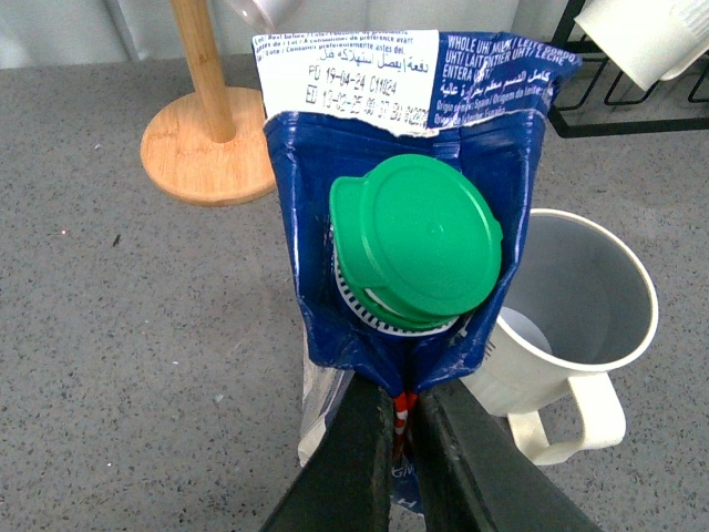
[INFO] distance from camera to the surface at (91, 483): 224mm
[INFO] the surface at (664, 307) range from camera: 300mm
[INFO] the surface at (135, 275) camera distance: 293mm
[INFO] camera distance the surface at (674, 346) minus the surface at (435, 142): 192mm
[INFO] the surface at (606, 90) camera distance: 427mm
[INFO] the surface at (96, 495) range from camera: 221mm
